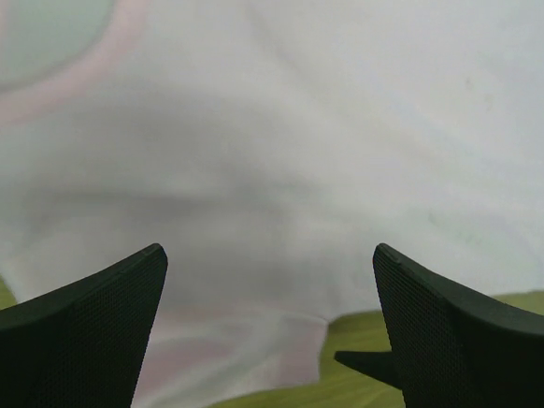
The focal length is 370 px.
Question: What's the range from the camera to the surface at 159,151? Measure in cm.
Answer: Somewhere near 19.9 cm.

Question: what depth is the surface at 330,358 at
Measure in cm.
Answer: Maybe 30.1 cm.

Question: Depth order question: does the surface at 347,398 come after the surface at 316,261 going away from the camera?
Answer: Yes

Question: Depth of the surface at 392,71 from the viewer? Measure in cm.
Answer: Estimated at 24.9 cm.

